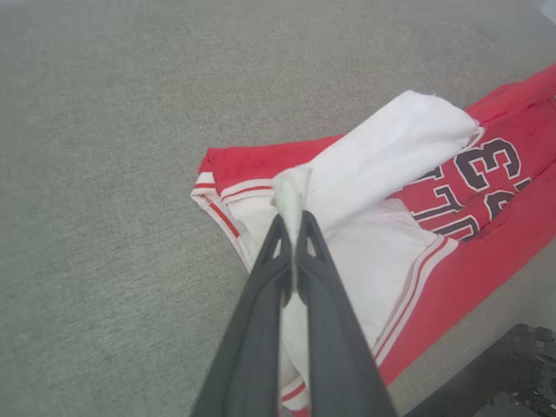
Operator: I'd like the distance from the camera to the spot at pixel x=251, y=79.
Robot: 0.266 metres.
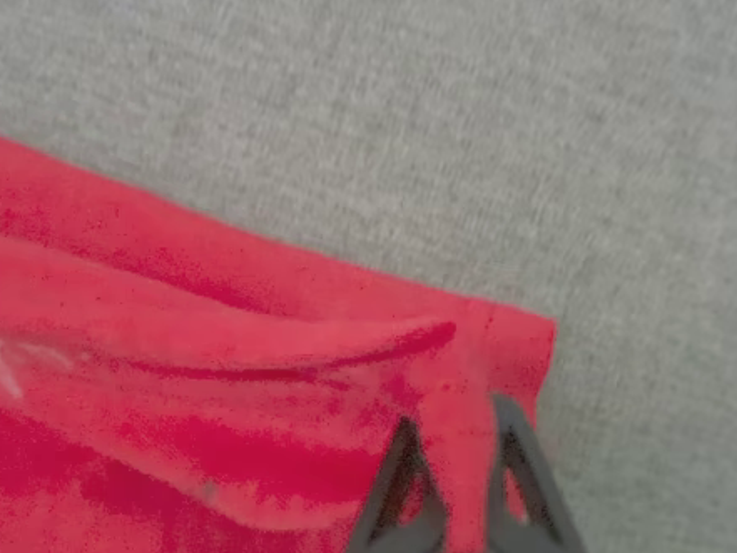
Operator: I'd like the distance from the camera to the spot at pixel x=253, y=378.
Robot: 0.144 metres.
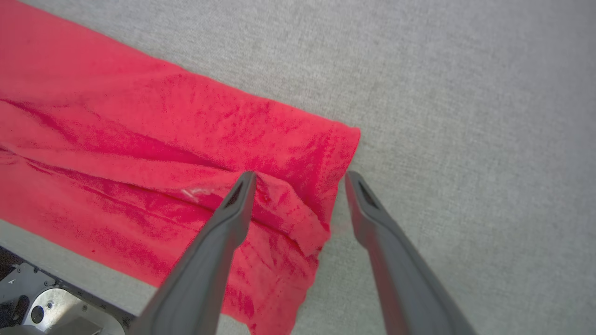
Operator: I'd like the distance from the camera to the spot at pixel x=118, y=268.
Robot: 0.140 metres.
